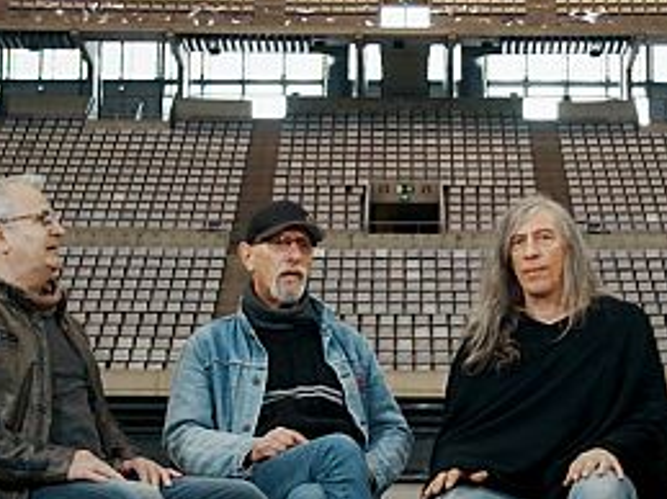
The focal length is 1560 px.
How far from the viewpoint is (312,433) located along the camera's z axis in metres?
4.52

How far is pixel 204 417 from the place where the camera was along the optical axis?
14.7 ft

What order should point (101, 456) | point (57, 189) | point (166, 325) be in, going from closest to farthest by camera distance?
point (101, 456)
point (166, 325)
point (57, 189)

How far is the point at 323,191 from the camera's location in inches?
1118

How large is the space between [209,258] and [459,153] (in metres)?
5.81

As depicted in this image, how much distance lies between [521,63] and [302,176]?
6.50m

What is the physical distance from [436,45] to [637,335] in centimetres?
2664

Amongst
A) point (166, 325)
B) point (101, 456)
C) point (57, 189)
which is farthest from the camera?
point (57, 189)

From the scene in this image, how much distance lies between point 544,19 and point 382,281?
7.38 metres

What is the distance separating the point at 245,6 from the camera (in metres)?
30.7

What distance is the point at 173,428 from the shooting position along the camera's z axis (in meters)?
4.44

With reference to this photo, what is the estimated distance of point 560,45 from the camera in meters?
30.8

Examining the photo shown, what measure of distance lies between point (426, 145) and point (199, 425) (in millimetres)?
25666

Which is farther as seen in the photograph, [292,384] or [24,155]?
[24,155]

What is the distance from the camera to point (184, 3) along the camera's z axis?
30809 mm

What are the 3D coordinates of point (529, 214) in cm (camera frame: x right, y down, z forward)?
(57, -10, 446)

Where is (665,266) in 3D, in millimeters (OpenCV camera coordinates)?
(5500, 274, 25441)

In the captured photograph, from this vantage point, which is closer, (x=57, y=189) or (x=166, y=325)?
(x=166, y=325)

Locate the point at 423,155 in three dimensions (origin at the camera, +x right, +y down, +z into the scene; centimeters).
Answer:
(172, -177, 2942)

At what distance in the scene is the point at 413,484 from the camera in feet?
72.7

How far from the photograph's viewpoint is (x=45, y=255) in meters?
4.23

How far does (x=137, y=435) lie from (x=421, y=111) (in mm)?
11099

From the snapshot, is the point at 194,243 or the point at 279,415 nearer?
the point at 279,415
